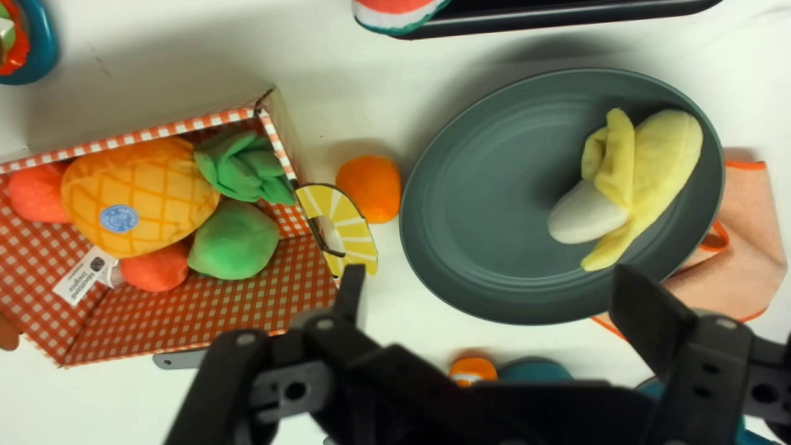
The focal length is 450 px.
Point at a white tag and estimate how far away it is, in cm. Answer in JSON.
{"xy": [89, 269], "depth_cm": 33.0}
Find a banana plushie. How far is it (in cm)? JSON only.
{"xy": [638, 159], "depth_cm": 31.6}
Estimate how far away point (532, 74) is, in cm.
33.1
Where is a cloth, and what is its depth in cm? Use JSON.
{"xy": [726, 282], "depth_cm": 44.0}
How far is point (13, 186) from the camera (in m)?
0.33
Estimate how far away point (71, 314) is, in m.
0.39
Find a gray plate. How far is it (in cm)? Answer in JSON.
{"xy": [495, 172], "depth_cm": 37.8}
